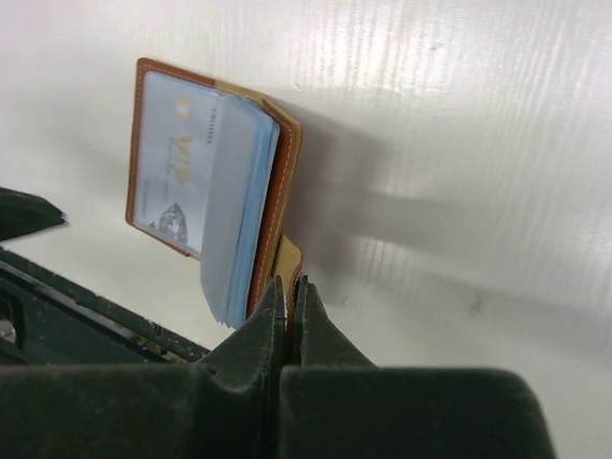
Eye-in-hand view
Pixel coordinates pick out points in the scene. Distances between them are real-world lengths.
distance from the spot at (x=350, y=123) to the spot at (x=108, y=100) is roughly 17 centimetres
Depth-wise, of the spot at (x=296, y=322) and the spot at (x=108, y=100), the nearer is the spot at (x=296, y=322).
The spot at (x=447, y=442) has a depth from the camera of 3 centimetres.
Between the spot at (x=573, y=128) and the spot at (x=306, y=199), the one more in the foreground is the spot at (x=573, y=128).
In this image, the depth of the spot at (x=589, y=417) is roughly 16 centimetres.
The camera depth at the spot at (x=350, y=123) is 19 centimetres.
